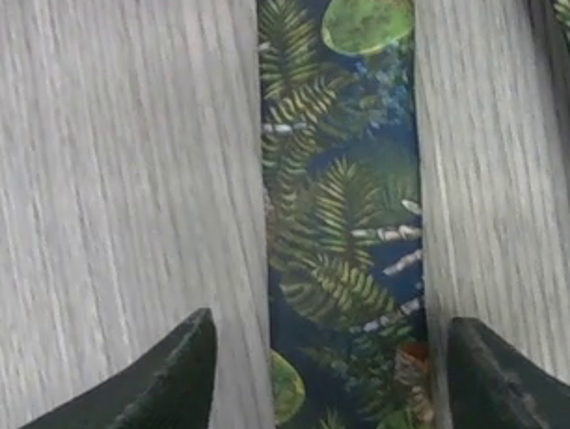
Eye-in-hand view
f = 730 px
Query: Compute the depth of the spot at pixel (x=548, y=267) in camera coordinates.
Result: 0.143 meters
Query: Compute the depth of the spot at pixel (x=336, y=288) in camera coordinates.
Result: 0.153 meters
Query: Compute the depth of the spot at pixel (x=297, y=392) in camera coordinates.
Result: 0.157 meters
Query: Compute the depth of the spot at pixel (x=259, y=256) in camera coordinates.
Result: 0.161 meters
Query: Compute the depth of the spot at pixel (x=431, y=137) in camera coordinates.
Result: 0.149 meters
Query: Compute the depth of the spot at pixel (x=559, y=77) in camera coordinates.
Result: 0.141 meters
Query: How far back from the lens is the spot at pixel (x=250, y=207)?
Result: 0.161 meters
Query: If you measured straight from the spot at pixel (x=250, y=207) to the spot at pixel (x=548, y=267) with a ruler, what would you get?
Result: 0.064 meters
